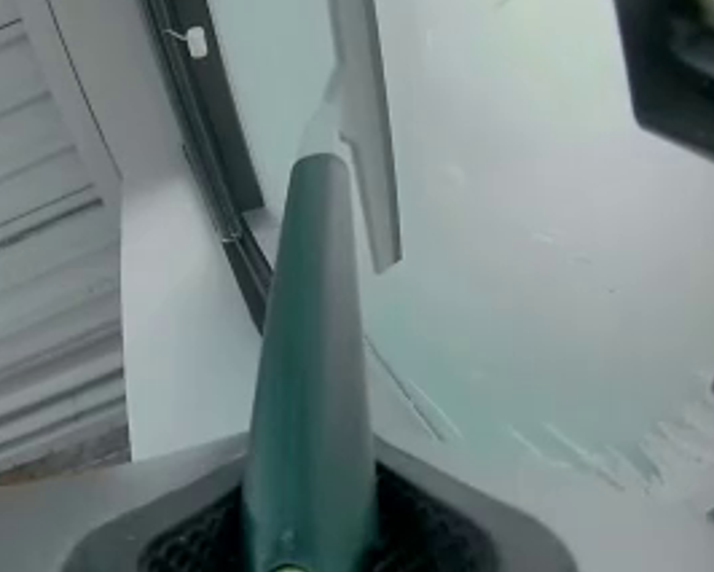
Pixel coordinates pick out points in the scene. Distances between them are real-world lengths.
distance between the point at (334, 492) and the point at (514, 189) = 131 millimeters
greater camera distance (the point at (492, 17), the point at (514, 189)) = the point at (514, 189)
the point at (334, 492)/the point at (95, 264) closer to camera = the point at (334, 492)
range to the point at (76, 251) = 1593 millimeters
